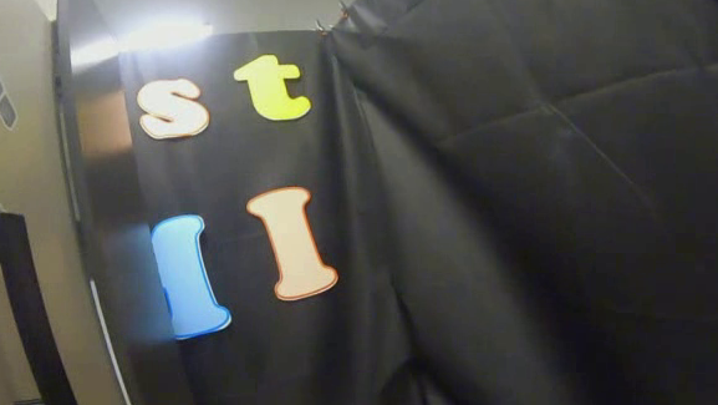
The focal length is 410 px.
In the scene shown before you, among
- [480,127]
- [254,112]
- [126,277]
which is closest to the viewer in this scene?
[126,277]

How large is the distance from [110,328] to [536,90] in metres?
0.768

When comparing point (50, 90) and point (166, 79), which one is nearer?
point (50, 90)

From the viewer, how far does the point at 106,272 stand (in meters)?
0.342

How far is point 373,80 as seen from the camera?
3.593 ft

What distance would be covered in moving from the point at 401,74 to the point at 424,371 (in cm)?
88.1

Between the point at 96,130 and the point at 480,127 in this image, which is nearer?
the point at 96,130

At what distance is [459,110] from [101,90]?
680 mm

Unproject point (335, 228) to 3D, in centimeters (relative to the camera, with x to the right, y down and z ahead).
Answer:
(-6.3, 7.9, 106.4)

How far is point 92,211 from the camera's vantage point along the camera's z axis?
0.346m

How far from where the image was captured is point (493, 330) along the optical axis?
2.656ft

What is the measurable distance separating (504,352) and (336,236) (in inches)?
21.34

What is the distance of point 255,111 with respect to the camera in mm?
1090

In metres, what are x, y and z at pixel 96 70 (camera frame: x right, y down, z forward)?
(-0.367, -0.258, 0.482)

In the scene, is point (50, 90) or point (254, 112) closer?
point (50, 90)

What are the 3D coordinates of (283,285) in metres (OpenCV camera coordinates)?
(-0.182, 0.228, 0.925)

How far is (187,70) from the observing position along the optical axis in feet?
3.445

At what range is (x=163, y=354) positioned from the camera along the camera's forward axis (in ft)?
1.630

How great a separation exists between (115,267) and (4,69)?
0.281 m

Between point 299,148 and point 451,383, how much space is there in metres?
0.811

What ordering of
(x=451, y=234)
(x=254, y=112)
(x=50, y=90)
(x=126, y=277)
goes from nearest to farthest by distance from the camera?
1. (x=50, y=90)
2. (x=126, y=277)
3. (x=451, y=234)
4. (x=254, y=112)

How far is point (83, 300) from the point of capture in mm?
299

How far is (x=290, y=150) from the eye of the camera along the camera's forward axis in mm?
1088
